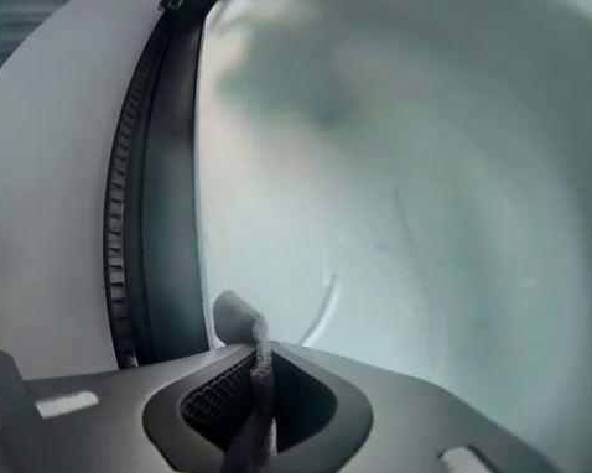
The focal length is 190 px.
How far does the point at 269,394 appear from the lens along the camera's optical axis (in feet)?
0.260

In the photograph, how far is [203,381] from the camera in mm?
52

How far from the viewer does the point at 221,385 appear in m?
0.058

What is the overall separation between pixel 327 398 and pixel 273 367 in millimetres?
38

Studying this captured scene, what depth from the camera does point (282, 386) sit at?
0.251 ft

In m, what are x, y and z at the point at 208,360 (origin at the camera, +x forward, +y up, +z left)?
(0.067, -0.056, 0.038)

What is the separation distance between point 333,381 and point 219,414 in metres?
0.050

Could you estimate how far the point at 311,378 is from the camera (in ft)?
0.211

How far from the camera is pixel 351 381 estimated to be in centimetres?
6.1

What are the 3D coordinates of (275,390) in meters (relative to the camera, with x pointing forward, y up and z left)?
(0.081, -0.082, 0.008)

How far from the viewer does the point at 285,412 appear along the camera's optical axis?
0.242ft

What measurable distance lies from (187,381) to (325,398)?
52 millimetres

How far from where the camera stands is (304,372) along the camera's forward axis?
0.223ft

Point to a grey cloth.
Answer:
(247,436)
